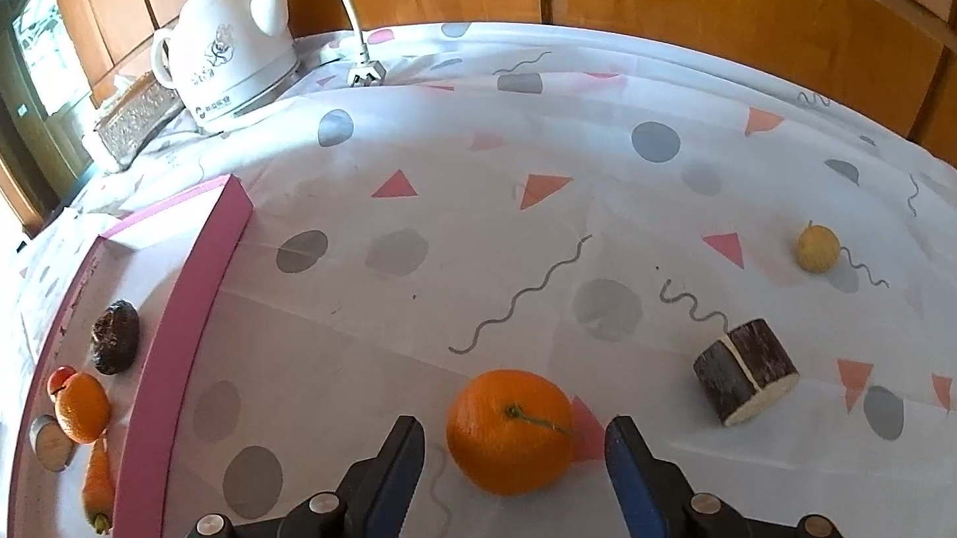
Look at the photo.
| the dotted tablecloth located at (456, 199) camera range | 0.211 metres |
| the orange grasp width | 0.040 metres |
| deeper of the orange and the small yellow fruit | The small yellow fruit |
